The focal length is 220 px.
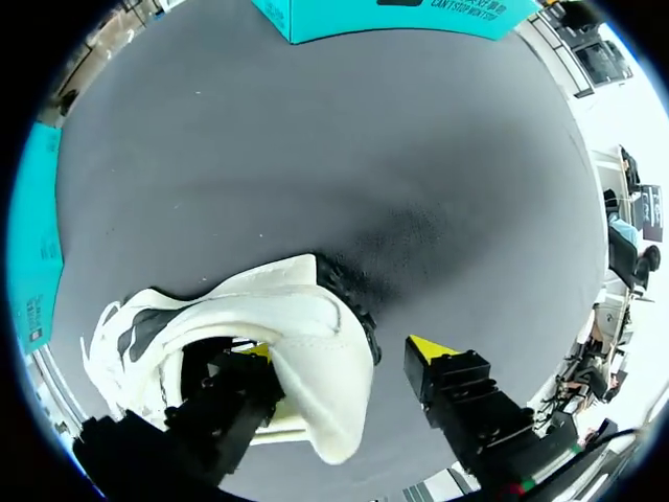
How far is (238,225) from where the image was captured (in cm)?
14.3

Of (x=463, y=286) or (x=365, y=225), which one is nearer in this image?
(x=365, y=225)

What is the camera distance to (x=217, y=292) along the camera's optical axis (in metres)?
0.139

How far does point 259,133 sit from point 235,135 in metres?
0.020

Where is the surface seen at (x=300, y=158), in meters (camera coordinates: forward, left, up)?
(0.145, 0.037, 0.072)

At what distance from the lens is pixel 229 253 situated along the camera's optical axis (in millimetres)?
144

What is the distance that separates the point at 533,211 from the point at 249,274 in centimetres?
30.7

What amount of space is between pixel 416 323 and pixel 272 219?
144 millimetres

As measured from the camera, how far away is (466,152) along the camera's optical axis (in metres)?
0.169

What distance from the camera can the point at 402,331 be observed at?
0.177m

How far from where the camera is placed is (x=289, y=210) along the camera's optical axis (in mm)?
148

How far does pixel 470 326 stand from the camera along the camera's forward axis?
192 mm

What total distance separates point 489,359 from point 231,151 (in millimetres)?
337

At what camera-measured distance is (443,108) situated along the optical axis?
6.29 inches

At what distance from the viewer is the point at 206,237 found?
13.9 centimetres

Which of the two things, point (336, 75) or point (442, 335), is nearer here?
point (336, 75)

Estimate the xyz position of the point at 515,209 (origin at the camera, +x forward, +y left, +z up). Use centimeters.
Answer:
(18.8, -18.1, 5.3)

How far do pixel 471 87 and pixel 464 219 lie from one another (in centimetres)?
16.2

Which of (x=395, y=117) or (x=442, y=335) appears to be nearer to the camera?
(x=395, y=117)

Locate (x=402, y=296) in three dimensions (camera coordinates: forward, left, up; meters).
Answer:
(0.172, -0.042, -0.031)
